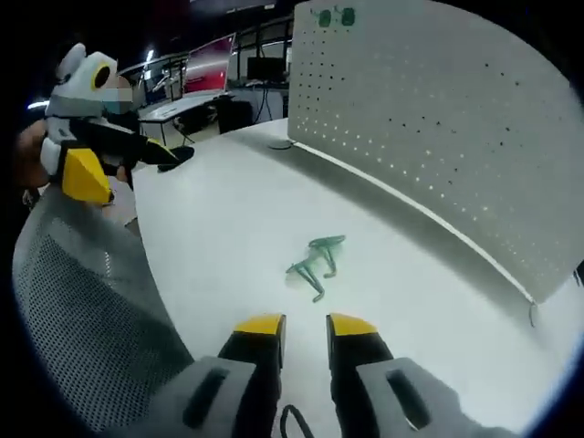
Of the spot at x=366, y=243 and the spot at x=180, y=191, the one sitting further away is the spot at x=180, y=191.
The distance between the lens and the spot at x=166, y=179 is 325 millimeters.
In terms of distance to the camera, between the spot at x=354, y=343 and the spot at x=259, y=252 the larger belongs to the spot at x=259, y=252.
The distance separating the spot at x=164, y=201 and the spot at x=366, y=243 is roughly 333 millimeters.
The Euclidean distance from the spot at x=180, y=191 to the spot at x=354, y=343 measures 352 millimeters.
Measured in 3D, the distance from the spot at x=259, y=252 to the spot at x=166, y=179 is 291 millimeters.
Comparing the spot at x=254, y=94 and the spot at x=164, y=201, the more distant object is the spot at x=254, y=94.
